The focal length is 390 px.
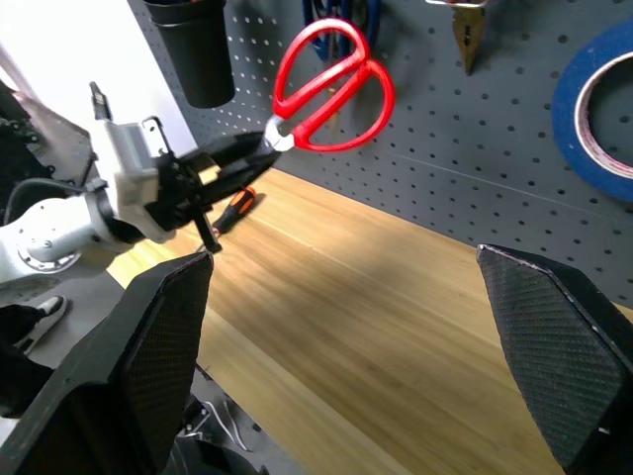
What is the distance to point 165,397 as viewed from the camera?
7.2 centimetres

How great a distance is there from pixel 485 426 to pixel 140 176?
335 millimetres

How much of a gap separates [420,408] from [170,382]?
32.9 cm

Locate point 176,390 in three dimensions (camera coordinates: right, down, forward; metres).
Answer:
(-0.027, 0.030, 0.076)

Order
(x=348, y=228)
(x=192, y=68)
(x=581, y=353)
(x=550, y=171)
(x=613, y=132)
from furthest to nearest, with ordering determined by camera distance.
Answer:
(x=348, y=228), (x=192, y=68), (x=550, y=171), (x=613, y=132), (x=581, y=353)

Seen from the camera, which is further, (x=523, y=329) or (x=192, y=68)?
(x=192, y=68)

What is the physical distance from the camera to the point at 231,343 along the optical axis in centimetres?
44.2

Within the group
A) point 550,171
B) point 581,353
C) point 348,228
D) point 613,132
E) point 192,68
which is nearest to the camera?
point 581,353

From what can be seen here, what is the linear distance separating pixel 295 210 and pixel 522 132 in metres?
0.323

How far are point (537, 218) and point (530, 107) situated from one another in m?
0.126

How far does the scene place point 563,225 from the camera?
0.373m

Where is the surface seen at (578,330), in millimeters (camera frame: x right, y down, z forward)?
(46, 16, 66)

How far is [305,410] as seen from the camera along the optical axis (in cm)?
37.3

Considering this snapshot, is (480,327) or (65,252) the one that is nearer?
(65,252)

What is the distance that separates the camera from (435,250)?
46.5cm

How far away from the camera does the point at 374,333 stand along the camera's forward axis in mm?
411

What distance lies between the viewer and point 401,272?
457 mm

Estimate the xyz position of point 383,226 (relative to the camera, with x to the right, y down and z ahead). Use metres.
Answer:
(0.094, -0.015, 0.514)

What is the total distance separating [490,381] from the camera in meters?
0.351

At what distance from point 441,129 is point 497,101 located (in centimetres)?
7.1

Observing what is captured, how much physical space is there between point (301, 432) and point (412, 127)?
33.1cm

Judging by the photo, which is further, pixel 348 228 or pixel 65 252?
pixel 348 228

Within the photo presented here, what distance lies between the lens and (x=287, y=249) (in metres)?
0.525
